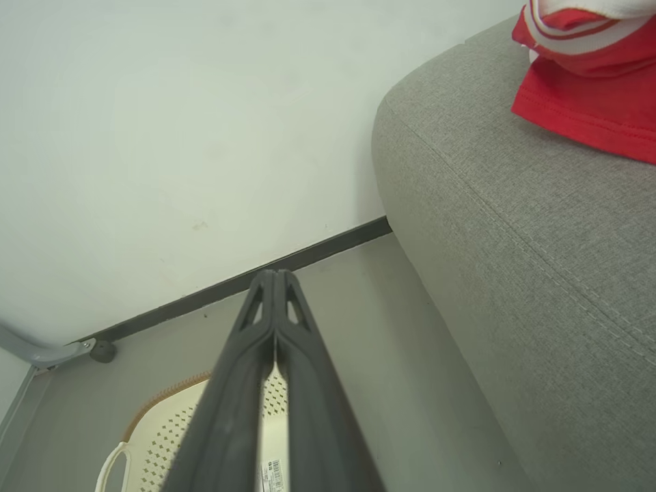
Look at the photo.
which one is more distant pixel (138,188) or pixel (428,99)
Pixel (138,188), I'd say.
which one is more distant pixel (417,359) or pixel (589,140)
Pixel (417,359), I'd say.
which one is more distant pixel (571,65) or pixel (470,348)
Pixel (470,348), I'd say.
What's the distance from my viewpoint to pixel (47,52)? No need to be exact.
Close to 446 millimetres.
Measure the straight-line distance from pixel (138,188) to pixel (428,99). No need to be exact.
Looks like 507 millimetres.
